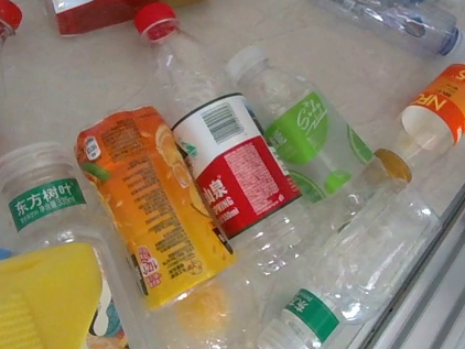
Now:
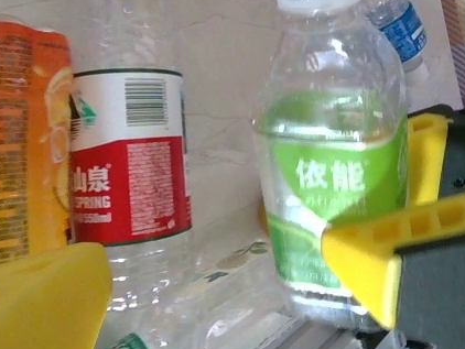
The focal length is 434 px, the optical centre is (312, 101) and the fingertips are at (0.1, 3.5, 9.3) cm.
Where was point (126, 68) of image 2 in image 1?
[197, 107]
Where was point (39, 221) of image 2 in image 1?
[191, 227]
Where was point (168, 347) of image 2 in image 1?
[328, 288]
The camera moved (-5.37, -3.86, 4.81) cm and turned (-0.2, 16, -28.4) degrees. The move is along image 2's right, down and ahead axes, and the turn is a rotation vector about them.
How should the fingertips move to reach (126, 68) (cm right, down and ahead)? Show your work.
In image 1: (197, 107)
Lens distortion: small
Corrected for the turn = (197, 107) rotated by (0.2, -16, 28.4) degrees = (72, 12)
Disparity in y = 12 - 68 = -56 px
Pixels from centre = 12 - 101 = -89 px
Depth = (focal length * move down - pixels from centre * move ahead) / disparity = (434 * (-3.86) - (-89) * 4.81) / (-56) = (-1675.24 - (-428.09)) / (-56) = -1247.15 / (-56) = 22.3 cm
Right of the camera = (x - centre x) * depth / focal length = (126 - 312) * 22.3 / 434 = -9.6 cm
Down from the camera = (y - centre y) * depth / focal length = (68 - 101) * 22.3 / 434 = -1.7 cm
From the fingertips = (right, down, depth) - fingertips = (-9.6, -1.7, 22.3) - (0.1, 3.5, 9.3) = (-9.7, -5.2, 13.0) cm
Would closing now pinch that exact spot? no
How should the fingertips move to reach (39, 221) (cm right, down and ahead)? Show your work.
In image 1: (191, 227)
Lens distortion: small
Corrected for the turn = (191, 227) rotated by (0.2, -16, 28.4) degrees = (-5, 128)
Disparity in y = 128 - 221 = -93 px
Pixels from centre = 128 - 101 = 27 px
Depth = (focal length * move down - pixels from centre * move ahead) / disparity = (434 * (-3.86) - 27 * 4.81) / (-93) = (-1675.24 - 129.87) / (-93) = -1805.11 / (-93) = 19.4 cm
Right of the camera: about -12.3 cm
Down from the camera: about 5.5 cm
From the fingertips = (right, down, depth) - fingertips = (-12.3, 5.5, 19.4) - (0.1, 3.5, 9.3) = (-12.4, 2.0, 10.1) cm
Would closing now pinch that exact spot? no
